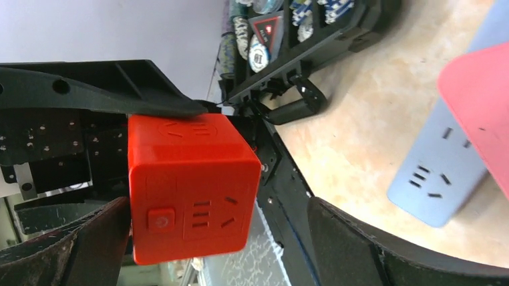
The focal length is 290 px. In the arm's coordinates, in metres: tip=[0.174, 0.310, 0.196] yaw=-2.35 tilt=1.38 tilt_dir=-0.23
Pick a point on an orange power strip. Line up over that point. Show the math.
Orange power strip: pixel (195, 165)
Going straight down, the gripper lands at: (424, 201)
Error right in the picture: about 0.023 m (measured parallel to the ground, though from here the point appears left of the landing spot)
Error up in the picture: about 0.015 m
Picture right, in the arm's axes = (cos(yaw), sin(yaw)) = (cos(-2.35), sin(-2.35)) = (-0.703, -0.711)
Picture up, in the arm's axes = (-sin(yaw), cos(yaw)) = (0.711, -0.703)
Move = error right * picture right + error up * picture up = 0.023 * (-0.703, -0.711) + 0.015 * (0.711, -0.703) = (-0.006, -0.027) m
Goal = tip + move = (0.174, 0.310) + (-0.006, -0.027) = (0.168, 0.283) m
Distance to move = sqrt((-0.006)^2 + (-0.027)^2) = 0.028 m
Lined up already (within 0.02 m)? 0.028 >= 0.02, so no
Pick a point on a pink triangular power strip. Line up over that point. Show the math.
Pink triangular power strip: pixel (474, 79)
Going straight down, the gripper lands at: (424, 201)
Error right in the picture: about 0.055 m
Error up in the picture: about 0.064 m
Picture right, in the arm's axes = (cos(yaw), sin(yaw)) = (cos(-2.35), sin(-2.35)) = (-0.703, -0.711)
Picture up, in the arm's axes = (-sin(yaw), cos(yaw)) = (0.711, -0.703)
Move = error right * picture right + error up * picture up = 0.055 * (-0.703, -0.711) + 0.064 * (0.711, -0.703) = (0.007, -0.084) m
Goal = tip + move = (0.174, 0.310) + (0.007, -0.084) = (0.181, 0.226) m
Distance to move = sqrt(0.007^2 + (-0.084)^2) = 0.084 m
Lined up already (within 0.02 m)? 0.084 >= 0.02, so no
